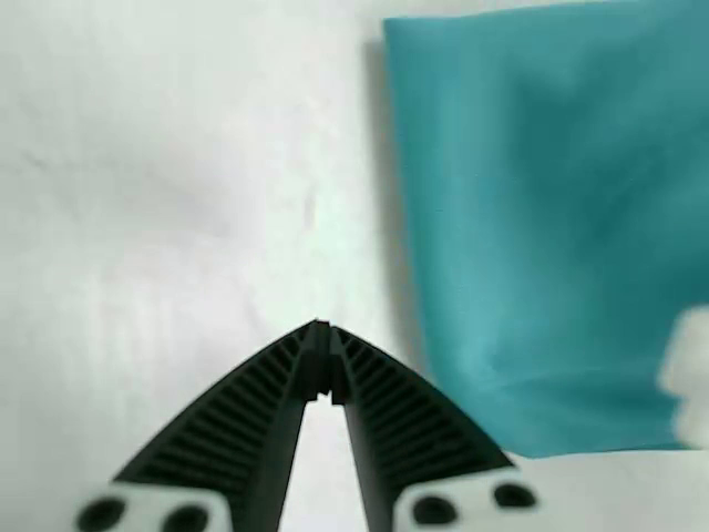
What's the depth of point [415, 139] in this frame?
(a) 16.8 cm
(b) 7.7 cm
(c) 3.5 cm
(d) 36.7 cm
a
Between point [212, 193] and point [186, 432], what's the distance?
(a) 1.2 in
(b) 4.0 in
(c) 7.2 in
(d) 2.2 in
b
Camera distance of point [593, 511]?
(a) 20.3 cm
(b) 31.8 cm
a
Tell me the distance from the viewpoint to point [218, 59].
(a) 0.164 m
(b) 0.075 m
a
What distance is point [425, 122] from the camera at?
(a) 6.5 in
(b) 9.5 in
a
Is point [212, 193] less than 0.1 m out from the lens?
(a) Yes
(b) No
b
